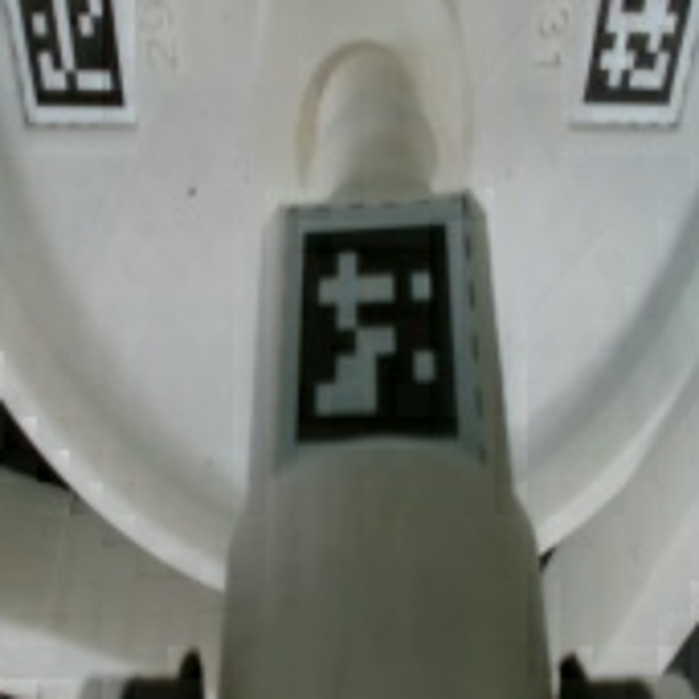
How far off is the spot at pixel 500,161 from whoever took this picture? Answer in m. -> 0.158 m
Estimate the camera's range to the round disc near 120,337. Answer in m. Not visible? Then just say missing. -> 0.176 m
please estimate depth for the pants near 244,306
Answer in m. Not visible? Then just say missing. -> missing
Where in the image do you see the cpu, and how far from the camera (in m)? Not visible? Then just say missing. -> missing
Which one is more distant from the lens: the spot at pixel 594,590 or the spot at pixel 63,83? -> The spot at pixel 594,590
